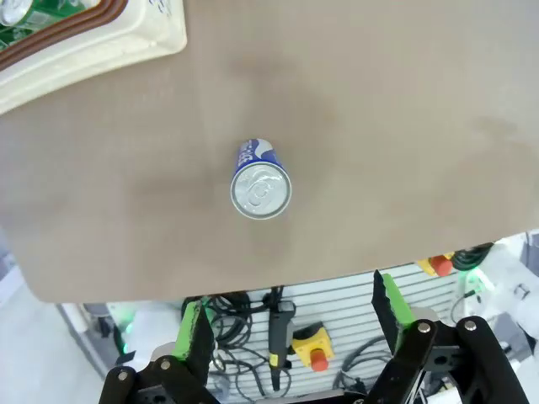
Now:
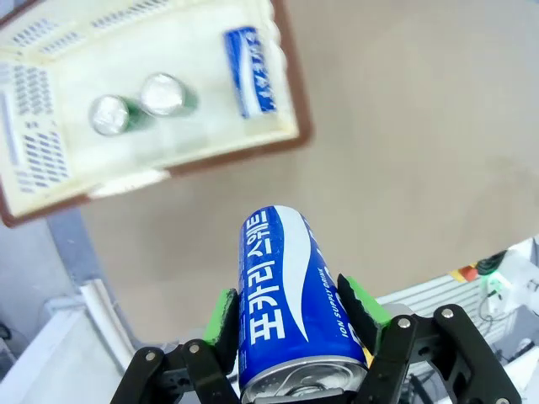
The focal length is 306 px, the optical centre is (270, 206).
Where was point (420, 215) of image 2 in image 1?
[373, 177]
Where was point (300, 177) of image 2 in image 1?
[196, 105]
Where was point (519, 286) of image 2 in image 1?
[503, 290]
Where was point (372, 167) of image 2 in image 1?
[301, 98]
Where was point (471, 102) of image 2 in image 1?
[455, 35]
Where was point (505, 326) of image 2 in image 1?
hidden
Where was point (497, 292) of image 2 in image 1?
[476, 293]
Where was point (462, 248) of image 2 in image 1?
[433, 231]
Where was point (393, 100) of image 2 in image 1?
[338, 13]
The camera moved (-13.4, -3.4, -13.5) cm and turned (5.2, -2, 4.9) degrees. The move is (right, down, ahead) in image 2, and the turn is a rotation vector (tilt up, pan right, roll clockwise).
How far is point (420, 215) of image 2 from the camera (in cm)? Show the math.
Match in image 1: (373, 177)
Lens distortion: too large to triangulate
Depth by eye ≈ 53.2 cm
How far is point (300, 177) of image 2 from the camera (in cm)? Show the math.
Match in image 1: (196, 105)
Lens distortion: too large to triangulate
Depth by eye ≈ 49.4 cm
